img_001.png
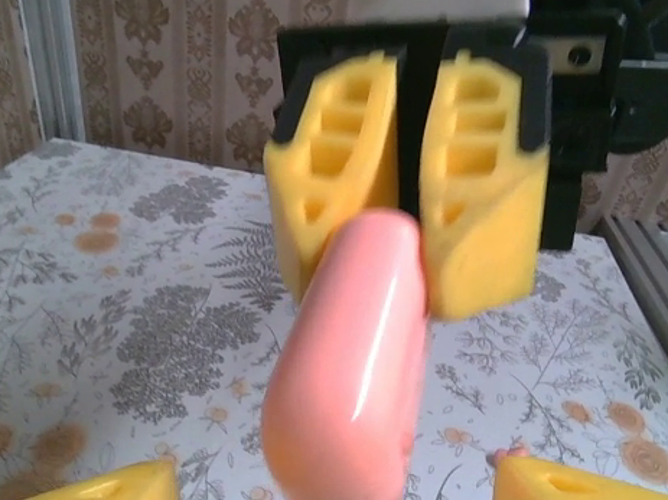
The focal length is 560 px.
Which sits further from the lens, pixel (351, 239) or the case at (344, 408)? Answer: pixel (351, 239)
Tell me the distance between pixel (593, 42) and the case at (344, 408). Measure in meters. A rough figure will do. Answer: ~0.13 m
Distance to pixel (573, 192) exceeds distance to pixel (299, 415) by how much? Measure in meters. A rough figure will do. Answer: ~0.09 m
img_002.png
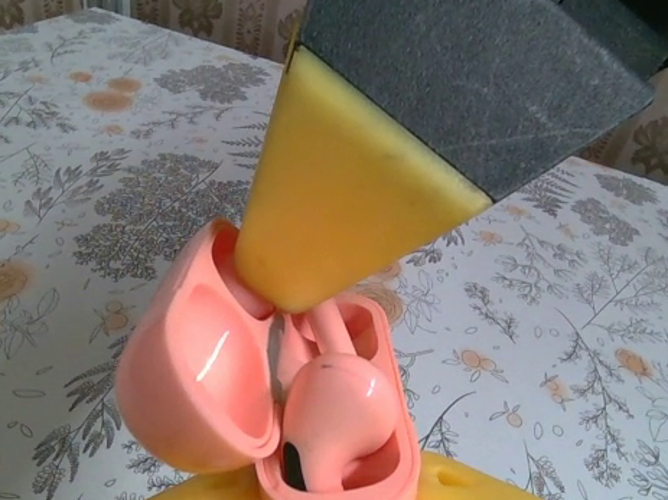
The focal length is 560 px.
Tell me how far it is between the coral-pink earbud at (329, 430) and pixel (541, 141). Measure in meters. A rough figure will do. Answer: ~0.05 m
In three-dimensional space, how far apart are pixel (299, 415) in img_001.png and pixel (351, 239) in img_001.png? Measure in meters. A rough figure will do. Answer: ~0.04 m
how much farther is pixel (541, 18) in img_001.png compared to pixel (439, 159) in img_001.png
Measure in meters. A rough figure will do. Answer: ~0.04 m
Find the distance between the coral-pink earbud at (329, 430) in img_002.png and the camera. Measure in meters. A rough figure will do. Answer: ~0.07 m
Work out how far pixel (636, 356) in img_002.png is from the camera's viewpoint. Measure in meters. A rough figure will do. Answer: ~0.34 m
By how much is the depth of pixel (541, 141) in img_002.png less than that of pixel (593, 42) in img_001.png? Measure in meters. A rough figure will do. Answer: 0.07 m
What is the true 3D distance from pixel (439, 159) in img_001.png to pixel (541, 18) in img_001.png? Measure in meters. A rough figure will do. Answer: ~0.07 m
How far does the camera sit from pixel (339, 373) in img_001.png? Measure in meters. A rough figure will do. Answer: ~0.08 m
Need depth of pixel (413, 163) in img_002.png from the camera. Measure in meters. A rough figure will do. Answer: ~0.08 m
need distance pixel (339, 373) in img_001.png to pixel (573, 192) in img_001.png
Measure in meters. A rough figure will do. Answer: ~0.12 m
